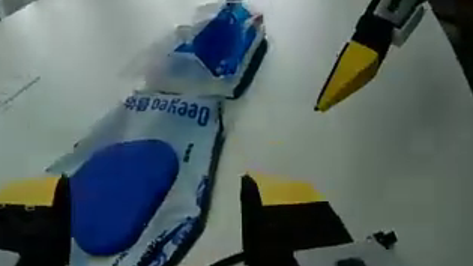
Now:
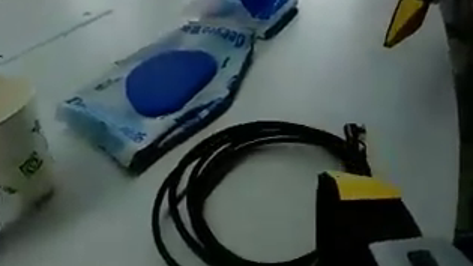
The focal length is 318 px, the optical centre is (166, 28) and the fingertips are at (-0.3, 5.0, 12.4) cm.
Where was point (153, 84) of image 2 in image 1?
[100, 204]
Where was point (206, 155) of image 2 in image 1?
out of view
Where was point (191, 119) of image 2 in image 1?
[153, 261]
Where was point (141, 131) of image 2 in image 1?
out of view
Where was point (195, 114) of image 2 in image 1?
[158, 252]
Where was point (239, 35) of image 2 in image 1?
[201, 108]
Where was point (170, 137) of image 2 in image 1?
out of view
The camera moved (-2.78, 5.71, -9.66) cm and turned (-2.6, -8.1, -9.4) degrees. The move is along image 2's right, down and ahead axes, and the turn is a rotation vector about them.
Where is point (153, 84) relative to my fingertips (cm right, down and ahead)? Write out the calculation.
Same point in image 1: (100, 204)
Lens distortion: too large to triangulate
Estimated depth ≈ 31.3 cm
Right of the camera = (x − centre x) × depth / focal length = (153 − 166) × 31.3 / 318 = -1.3 cm
Down from the camera = (y − centre y) × depth / focal length = (84 − 28) × 31.3 / 318 = 5.5 cm
From the fingertips = (right, down, depth) − fingertips = (-1.3, 5.5, 31.3) − (-0.3, 5.0, 12.4) = (-1.0, 0.5, 18.9) cm
Would closing now pinch that exact spot? no
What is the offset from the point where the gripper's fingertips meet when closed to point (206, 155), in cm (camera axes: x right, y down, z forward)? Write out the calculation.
Same point in image 1: out of view, so can't triangulate
Estimated depth ≈ 21.9 cm
Right of the camera ≈ 3.0 cm
Down from the camera ≈ 9.3 cm
From the fingertips = (right, down, depth) − fingertips = (3.0, 9.3, 21.9) − (-0.3, 5.0, 12.4) = (3.3, 4.3, 9.5) cm
Would closing now pinch that exact spot? no
